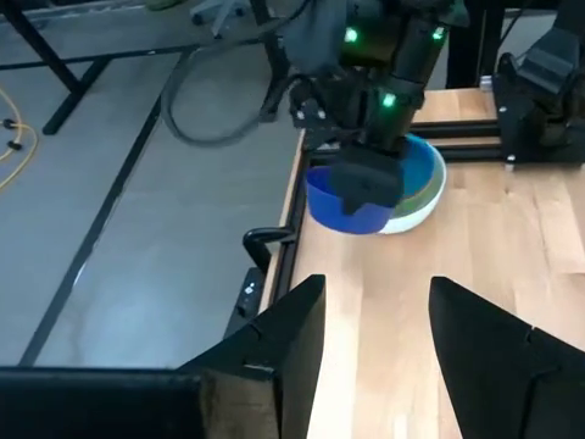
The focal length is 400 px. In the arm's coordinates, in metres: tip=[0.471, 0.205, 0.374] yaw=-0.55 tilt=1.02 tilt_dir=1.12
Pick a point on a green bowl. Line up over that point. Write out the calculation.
Green bowl: pixel (433, 184)
Spot straight below the gripper: below the image
Error right in the image: about 0.062 m
Error up in the image: about 0.306 m
Image right, in the arm's axes = (cos(yaw), sin(yaw)) = (cos(-0.55), sin(-0.55)) = (0.853, -0.523)
Image up, in the arm's axes = (-sin(yaw), cos(yaw)) = (0.523, 0.853)
Move = error right * image right + error up * image up = 0.062 * (0.853, -0.523) + 0.306 * (0.523, 0.853) = (0.213, 0.229) m
Target = tip + move = (0.471, 0.205) + (0.213, 0.229) = (0.684, 0.434) m
Length of the move = sqrt(0.213^2 + 0.229^2) = 0.313 m
Lined up before moving (within 0.02 m)? 0.313 >= 0.02, so no
